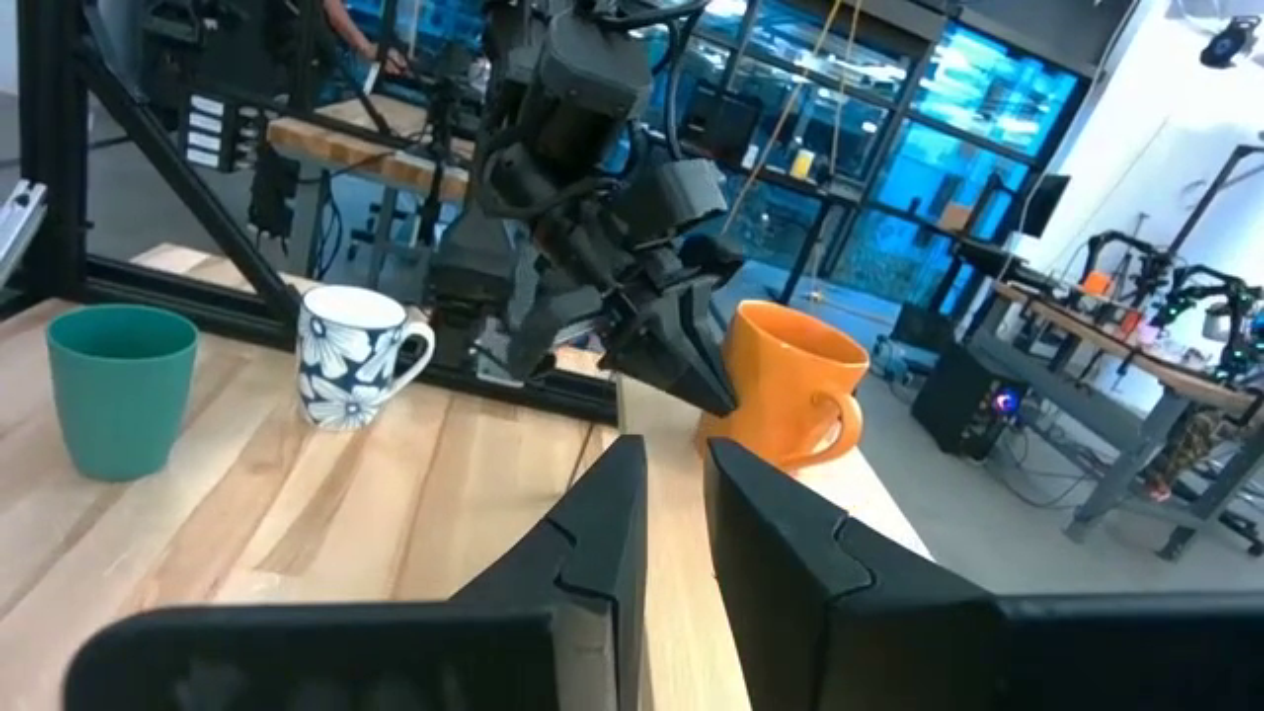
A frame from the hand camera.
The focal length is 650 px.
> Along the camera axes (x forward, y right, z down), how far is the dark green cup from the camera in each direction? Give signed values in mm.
(392, -299, 11)
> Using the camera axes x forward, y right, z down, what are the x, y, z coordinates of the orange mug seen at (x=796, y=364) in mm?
(367, 95, 8)
